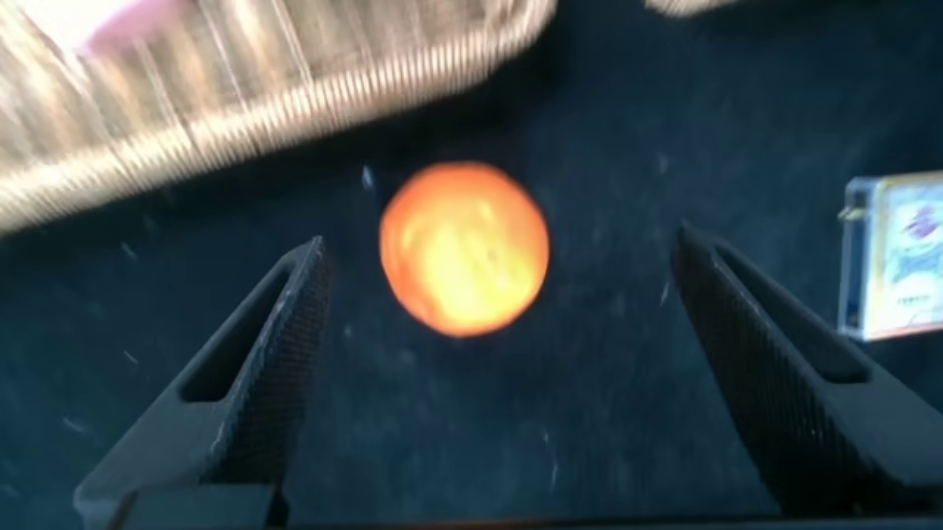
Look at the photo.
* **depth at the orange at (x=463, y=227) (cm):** 17.7
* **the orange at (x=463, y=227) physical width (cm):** 6.8
